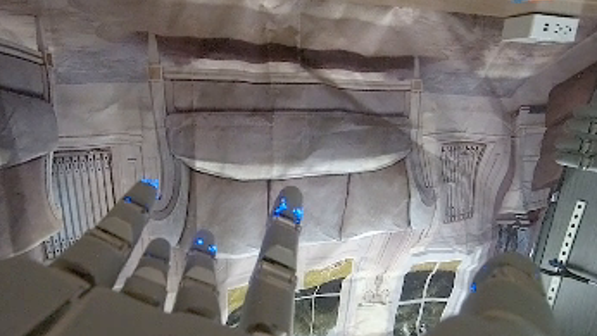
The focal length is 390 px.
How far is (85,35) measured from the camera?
0.620 meters

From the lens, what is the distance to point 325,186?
0.812 m

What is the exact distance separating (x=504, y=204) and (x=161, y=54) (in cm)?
93.8

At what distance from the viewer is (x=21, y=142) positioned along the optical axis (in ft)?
1.945

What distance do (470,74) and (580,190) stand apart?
147.4 cm

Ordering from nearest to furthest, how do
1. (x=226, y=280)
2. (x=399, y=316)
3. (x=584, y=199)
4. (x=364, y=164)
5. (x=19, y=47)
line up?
1. (x=19, y=47)
2. (x=226, y=280)
3. (x=364, y=164)
4. (x=399, y=316)
5. (x=584, y=199)

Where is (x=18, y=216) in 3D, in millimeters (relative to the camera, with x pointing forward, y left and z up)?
(606, 492, -75)

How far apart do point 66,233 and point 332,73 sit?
588 mm

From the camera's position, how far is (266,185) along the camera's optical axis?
0.739m

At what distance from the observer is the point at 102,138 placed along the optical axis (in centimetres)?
66.8

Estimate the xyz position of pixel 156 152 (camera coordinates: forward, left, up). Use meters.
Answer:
(0.693, 0.266, 0.027)

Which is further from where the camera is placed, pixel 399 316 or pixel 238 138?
pixel 399 316

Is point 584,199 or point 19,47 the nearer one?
point 19,47

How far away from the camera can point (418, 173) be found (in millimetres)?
935

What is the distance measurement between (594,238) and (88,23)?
229.5 centimetres

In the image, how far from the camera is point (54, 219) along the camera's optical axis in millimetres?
636

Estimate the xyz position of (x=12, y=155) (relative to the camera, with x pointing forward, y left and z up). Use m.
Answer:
(0.589, 0.479, 0.021)

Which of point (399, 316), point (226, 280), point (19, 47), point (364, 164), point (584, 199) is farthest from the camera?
point (584, 199)

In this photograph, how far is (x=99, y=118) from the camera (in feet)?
2.168

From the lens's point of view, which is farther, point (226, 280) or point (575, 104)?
point (575, 104)

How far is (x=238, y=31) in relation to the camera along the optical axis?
0.720 m

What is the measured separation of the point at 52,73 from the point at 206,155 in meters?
0.282

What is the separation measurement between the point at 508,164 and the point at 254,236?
724mm
